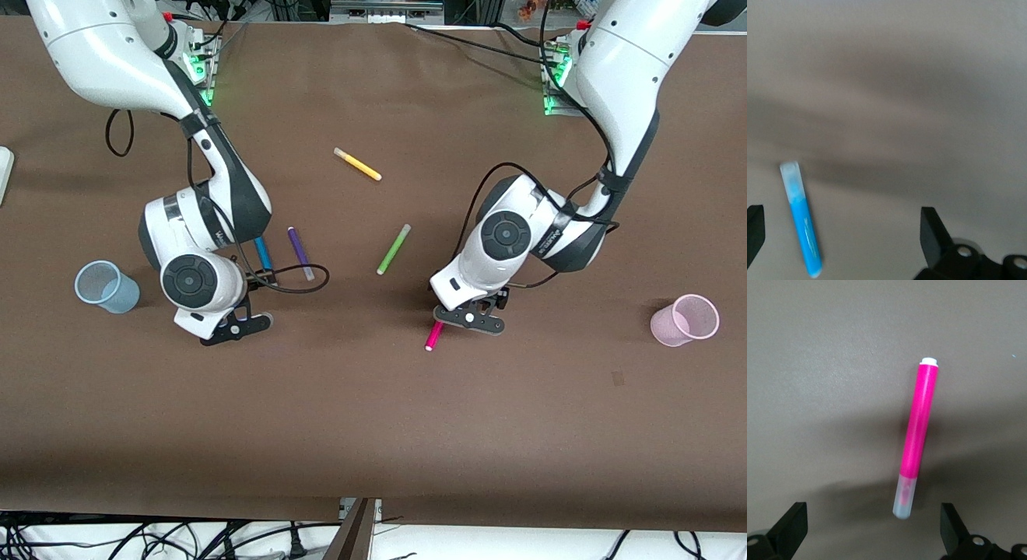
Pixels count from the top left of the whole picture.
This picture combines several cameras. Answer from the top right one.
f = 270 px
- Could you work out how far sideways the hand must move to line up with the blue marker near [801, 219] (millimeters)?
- 45 mm to the left
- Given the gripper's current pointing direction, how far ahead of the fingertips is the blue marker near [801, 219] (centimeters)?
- 7.4 cm
